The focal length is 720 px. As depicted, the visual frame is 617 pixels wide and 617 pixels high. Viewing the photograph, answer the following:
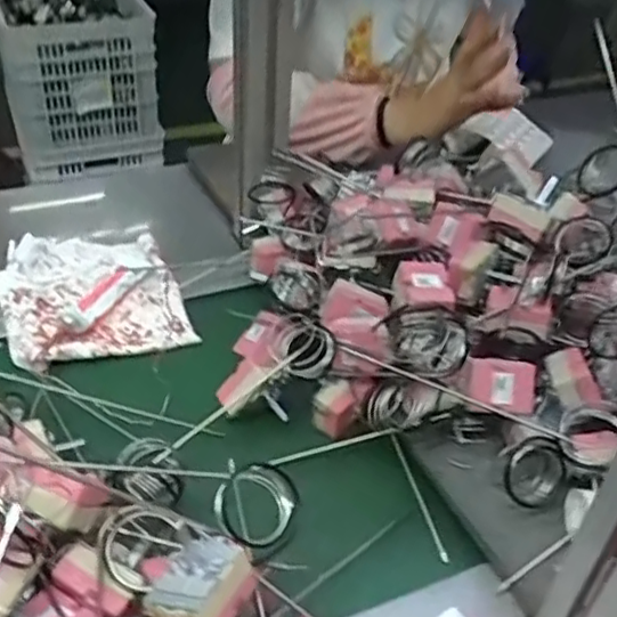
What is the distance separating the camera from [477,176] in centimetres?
65.0

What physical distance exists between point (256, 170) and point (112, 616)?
1.324 ft

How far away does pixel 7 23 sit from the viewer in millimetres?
1553

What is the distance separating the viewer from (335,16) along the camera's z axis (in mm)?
861

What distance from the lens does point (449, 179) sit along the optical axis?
2.072 feet

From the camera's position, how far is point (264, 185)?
622 mm

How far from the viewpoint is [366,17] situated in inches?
33.74

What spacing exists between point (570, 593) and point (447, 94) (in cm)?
47.1

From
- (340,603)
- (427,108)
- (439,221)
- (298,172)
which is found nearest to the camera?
(340,603)

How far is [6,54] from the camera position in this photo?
162.7cm

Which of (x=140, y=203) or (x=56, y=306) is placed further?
(x=140, y=203)

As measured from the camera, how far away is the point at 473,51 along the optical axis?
73.4 cm

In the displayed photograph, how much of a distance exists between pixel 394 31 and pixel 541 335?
543 millimetres

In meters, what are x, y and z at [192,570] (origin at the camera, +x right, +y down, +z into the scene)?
(-0.056, 0.126, 0.337)

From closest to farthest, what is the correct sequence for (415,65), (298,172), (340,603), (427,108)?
(340,603)
(298,172)
(427,108)
(415,65)

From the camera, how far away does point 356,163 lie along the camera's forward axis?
2.804ft

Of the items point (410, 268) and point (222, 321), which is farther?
point (222, 321)

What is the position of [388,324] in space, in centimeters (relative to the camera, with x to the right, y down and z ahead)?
(5.4, 1.1, 49.0)

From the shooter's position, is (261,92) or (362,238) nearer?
(362,238)

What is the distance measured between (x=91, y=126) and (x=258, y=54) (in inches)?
45.98

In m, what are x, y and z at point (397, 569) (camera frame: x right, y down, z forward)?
(0.061, 0.180, 0.489)

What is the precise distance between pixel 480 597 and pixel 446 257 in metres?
0.260

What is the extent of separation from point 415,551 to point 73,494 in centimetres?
23.4
